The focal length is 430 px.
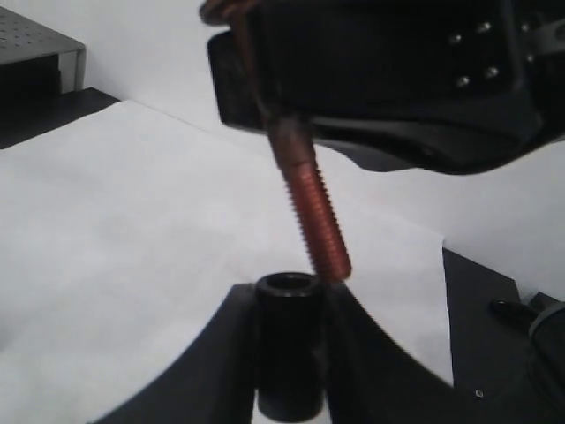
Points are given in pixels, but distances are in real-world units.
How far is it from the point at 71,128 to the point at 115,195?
5.63 inches

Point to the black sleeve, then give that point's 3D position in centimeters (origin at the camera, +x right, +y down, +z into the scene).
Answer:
(287, 310), at (0.1, 2.8, 10.4)

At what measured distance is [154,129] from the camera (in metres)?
0.638

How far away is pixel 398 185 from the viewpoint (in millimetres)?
590

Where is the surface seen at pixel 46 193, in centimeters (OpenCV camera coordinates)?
(-25.1, 0.0, 46.6)

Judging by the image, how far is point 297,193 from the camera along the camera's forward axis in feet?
0.375

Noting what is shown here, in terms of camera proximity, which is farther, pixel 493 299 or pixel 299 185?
pixel 493 299

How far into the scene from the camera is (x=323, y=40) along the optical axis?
4.23 inches

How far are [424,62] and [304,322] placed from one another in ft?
0.231

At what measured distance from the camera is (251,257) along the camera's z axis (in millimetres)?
495

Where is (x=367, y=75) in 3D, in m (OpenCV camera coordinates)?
(0.021, -0.029, 0.109)

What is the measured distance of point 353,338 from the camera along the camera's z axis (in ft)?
0.280

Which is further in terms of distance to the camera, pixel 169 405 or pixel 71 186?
pixel 71 186

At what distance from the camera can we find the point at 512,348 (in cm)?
47.0

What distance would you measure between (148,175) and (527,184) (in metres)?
0.466

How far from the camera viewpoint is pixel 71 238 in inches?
16.91

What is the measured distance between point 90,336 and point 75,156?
25.3 cm

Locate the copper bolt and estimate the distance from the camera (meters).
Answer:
[310, 212], 0.113 meters

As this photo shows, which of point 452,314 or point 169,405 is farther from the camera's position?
point 452,314
